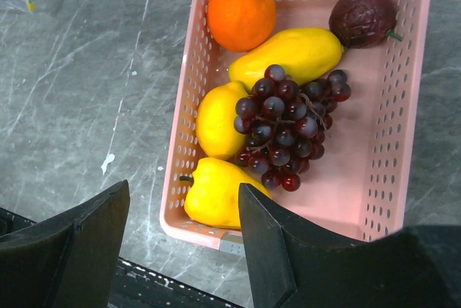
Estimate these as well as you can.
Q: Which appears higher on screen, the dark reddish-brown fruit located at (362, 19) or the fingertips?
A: the dark reddish-brown fruit located at (362, 19)
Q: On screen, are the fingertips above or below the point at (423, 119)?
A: below
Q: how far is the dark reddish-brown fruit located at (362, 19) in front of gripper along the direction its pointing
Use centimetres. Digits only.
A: 19.1
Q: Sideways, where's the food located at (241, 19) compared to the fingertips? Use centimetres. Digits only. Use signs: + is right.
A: 5.2
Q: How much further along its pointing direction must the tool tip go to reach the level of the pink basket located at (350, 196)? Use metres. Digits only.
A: 0.080
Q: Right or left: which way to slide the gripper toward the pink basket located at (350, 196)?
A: right
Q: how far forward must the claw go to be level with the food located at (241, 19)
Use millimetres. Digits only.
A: 201
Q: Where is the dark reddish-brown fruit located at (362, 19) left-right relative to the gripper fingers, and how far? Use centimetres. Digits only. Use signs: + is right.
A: 16.8
